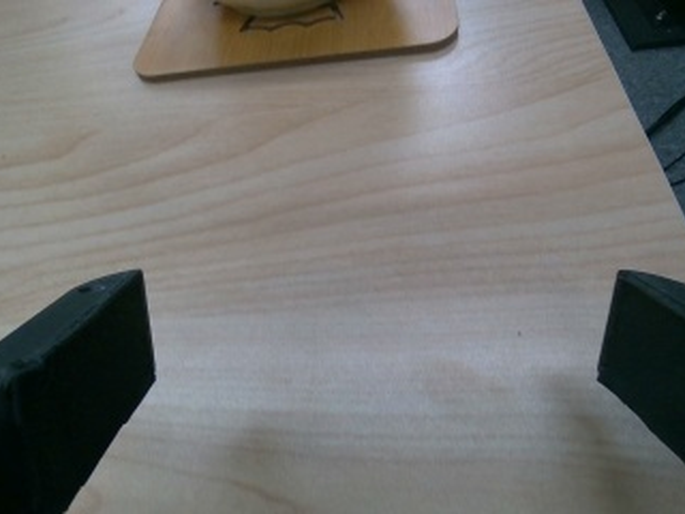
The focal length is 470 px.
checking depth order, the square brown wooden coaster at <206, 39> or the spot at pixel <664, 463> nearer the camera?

the spot at pixel <664, 463>

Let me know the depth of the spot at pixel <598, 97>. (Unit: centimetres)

roughly 15.6 cm

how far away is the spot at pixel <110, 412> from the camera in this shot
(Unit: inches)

roughly 3.0 in

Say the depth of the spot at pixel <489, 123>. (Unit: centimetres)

roughly 15.7 cm

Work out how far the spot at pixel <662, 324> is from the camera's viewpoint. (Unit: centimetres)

roughly 7.4 cm

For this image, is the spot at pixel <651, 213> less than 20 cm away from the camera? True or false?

true

